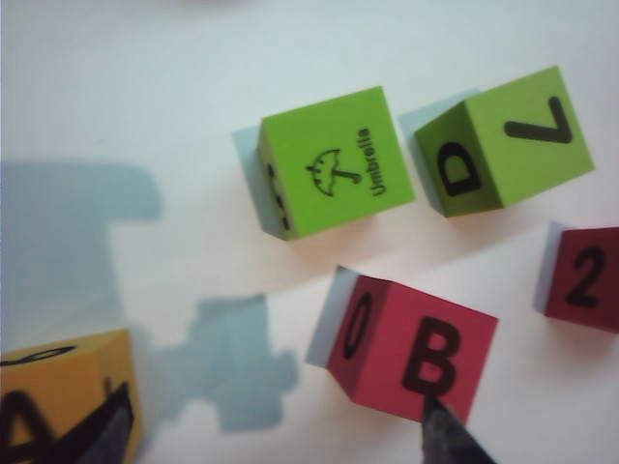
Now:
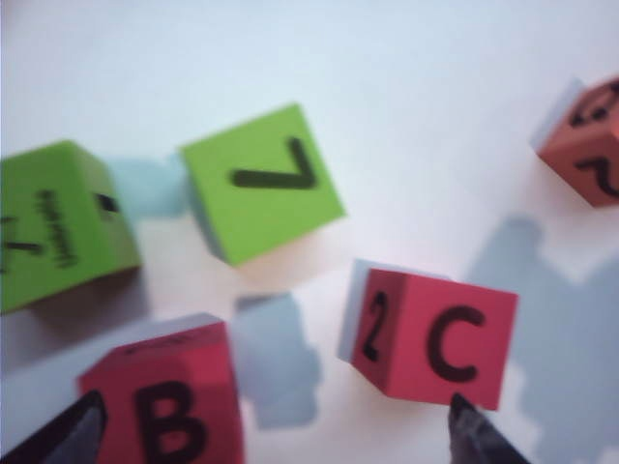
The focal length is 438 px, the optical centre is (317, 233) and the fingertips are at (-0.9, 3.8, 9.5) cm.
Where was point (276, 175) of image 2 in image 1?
[539, 128]
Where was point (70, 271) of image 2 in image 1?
[380, 199]
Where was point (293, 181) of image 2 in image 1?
[552, 134]
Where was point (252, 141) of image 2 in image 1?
[521, 97]
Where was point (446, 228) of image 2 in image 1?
out of view
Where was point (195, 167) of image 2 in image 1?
[475, 115]
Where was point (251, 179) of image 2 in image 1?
[519, 130]
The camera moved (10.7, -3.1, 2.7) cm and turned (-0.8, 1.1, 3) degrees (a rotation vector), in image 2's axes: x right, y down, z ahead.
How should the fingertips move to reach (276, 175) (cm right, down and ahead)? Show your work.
Match in image 1: (539, 128)
Lens distortion: small
With the camera's turn undone = (539, 128) rotated by (0.8, -1.1, -3) degrees = (523, 111)
Shift in x = 523 − 276 = 247 px
Pixels from centre = 523 − 317 = 206 px
Depth = (focal length × move right − pixels from centre × move ahead) / shift = (438 × 10.7 − 206 × 2.7) / 247 = (4686.6 − 556.2) / 247 = 4130.4 / 247 = 16.7 cm
Right of the camera = (x − centre x) × depth / focal length = (276 − 317) × 16.7 / 438 = -1.6 cm
Down from the camera = (y − centre y) × depth / focal length = (175 − 233) × 16.7 / 438 = -2.2 cm
Offset = (right, down, depth) − fingertips = (-1.6, -2.2, 16.7) − (-0.9, 3.8, 9.5) = (-0.7, -6.0, 7.2) cm
Between the fingers? no
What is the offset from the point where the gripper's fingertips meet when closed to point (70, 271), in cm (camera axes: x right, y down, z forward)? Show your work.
Match in image 1: (380, 199)
Lens distortion: small
With the camera's turn undone = (380, 199) rotated by (0.8, -1.1, -3) degrees = (369, 190)
Shift in x = 369 − 70 = 299 px
Pixels from centre = 369 − 317 = 52 px
Depth = (focal length × move right − pixels from centre × move ahead) / shift = (438 × 10.7 − 52 × 2.7) / 299 = (4686.6 − 140.4) / 299 = 4546.2 / 299 = 15.2 cm
Right of the camera = (x − centre x) × depth / focal length = (70 − 317) × 15.2 / 438 = -8.6 cm
Down from the camera = (y − centre y) × depth / focal length = (271 − 233) × 15.2 / 438 = 1.3 cm
Offset = (right, down, depth) − fingertips = (-8.6, 1.3, 15.2) − (-0.9, 3.8, 9.5) = (-7.7, -2.5, 5.7) cm
Between the fingers? no
